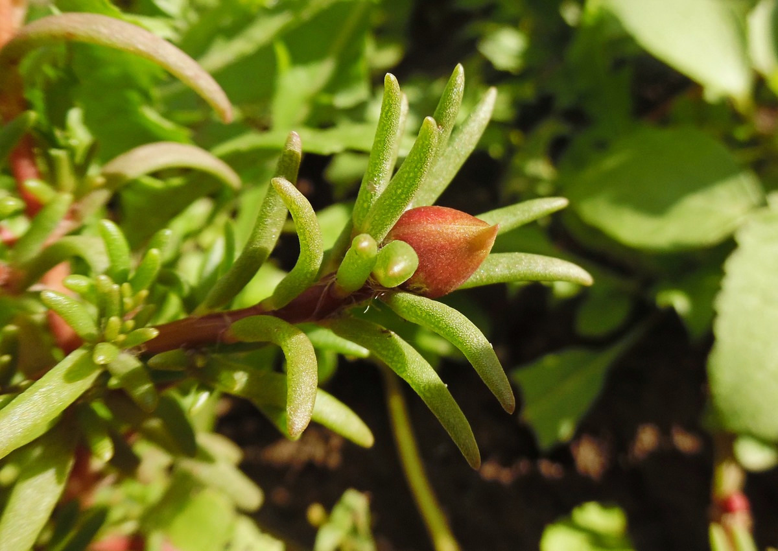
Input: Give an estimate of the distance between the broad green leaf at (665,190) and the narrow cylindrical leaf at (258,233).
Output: It comes to 79 mm.
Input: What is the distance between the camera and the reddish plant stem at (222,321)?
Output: About 74 mm.
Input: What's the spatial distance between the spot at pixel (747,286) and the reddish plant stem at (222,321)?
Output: I'd say 77 mm.
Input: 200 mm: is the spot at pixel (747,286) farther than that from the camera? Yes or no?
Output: no
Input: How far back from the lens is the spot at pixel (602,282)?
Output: About 140 mm.
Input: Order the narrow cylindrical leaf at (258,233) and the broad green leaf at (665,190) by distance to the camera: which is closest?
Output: The narrow cylindrical leaf, by the look of it.
